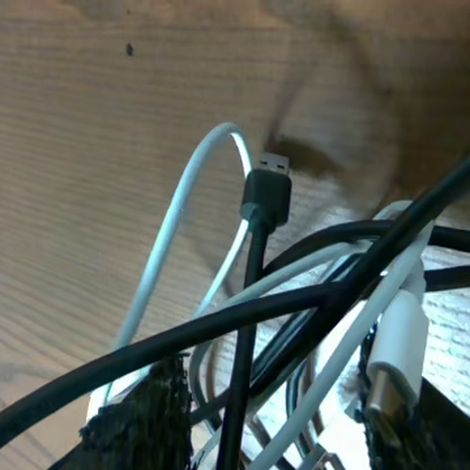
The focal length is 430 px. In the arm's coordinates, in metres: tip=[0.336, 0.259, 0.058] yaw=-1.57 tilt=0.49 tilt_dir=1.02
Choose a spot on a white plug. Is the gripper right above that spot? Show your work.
White plug: at (402, 332)
Where the gripper would land: (338, 298)
Offset right in the picture ≈ 0.029 m
Offset up in the picture ≈ 0.017 m, ignoring height (the point only appears below the landing spot because of the viewpoint)
Picture right, in the arm's axes = (cos(yaw), sin(yaw)) = (cos(-1.57), sin(-1.57)) = (0.001, -1.000)
Picture up, in the arm's axes = (-sin(yaw), cos(yaw)) = (1.000, 0.001)
Move = offset right × picture right + offset up × picture up = 0.029 × (0.001, -1.000) + 0.017 × (1.000, 0.001) = (0.017, -0.029) m
New position = tip + move = (0.336, 0.259) + (0.017, -0.029) = (0.353, 0.230) m
Distance to move = √(0.017² + (-0.029)²) = 0.034 m
Lined up (within 0.02 m)? 0.034 ≥ 0.02, so no
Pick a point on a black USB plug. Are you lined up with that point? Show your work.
Black USB plug: at (265, 176)
Where the gripper would land: (338, 298)
Offset right in the picture ≈ -0.019 m
Offset up in the picture ≈ 0.044 m
Picture right, in the arm's axes = (cos(yaw), sin(yaw)) = (cos(-1.57), sin(-1.57)) = (0.001, -1.000)
Picture up, in the arm's axes = (-sin(yaw), cos(yaw)) = (1.000, 0.001)
Move = offset right × picture right + offset up × picture up = -0.019 × (0.001, -1.000) + 0.044 × (1.000, 0.001) = (0.044, 0.019) m
New position = tip + move = (0.336, 0.259) + (0.044, 0.019) = (0.380, 0.278) m
Distance to move = √(0.044² + 0.019²) = 0.048 m
Lined up (within 0.02 m)? 0.048 ≥ 0.02, so no
